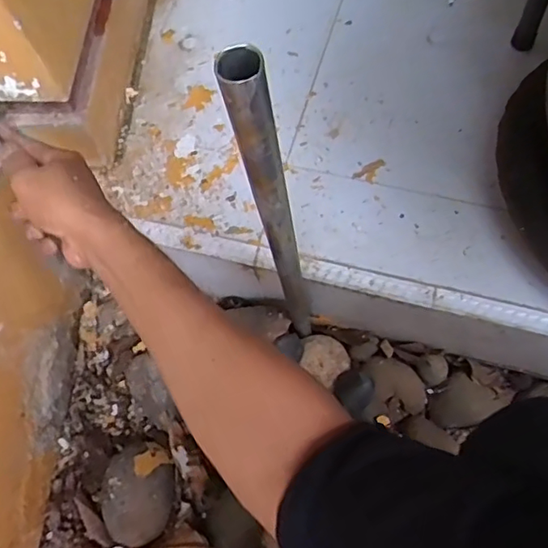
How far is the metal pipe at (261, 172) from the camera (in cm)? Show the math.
Edge pixels: (233, 46), (305, 335)
Physical size ≈ 22.3 cm
Apparent size = √((305 - 233)² + (335 - 46)²) = 298 px
Focal length ≈ 550 px
Depth = focal length × physical size / apparent size = 550 × 22.3 / 298 = 41.2 cm
